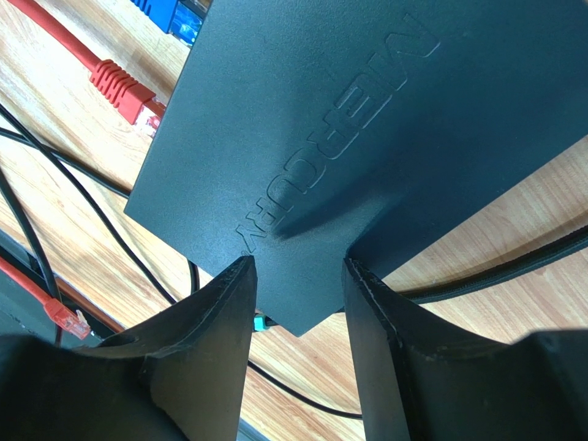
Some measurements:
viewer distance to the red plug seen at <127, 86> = 15.0 centimetres
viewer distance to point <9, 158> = 22.5 centimetres
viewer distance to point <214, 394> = 8.5 centimetres
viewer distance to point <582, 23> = 8.5 centimetres
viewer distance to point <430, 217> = 12.8 centimetres
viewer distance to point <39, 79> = 18.3 centimetres
